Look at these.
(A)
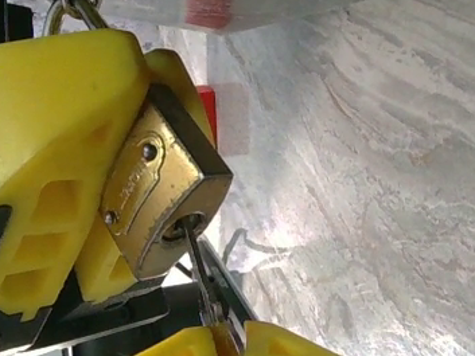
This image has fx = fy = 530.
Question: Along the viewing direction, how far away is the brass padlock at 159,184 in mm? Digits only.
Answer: 94

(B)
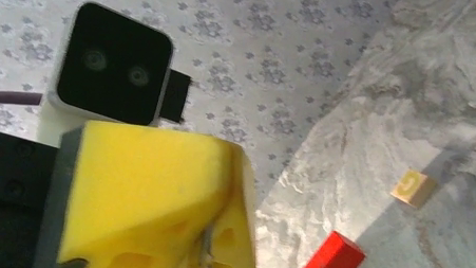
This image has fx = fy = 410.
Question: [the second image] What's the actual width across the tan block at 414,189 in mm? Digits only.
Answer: 31

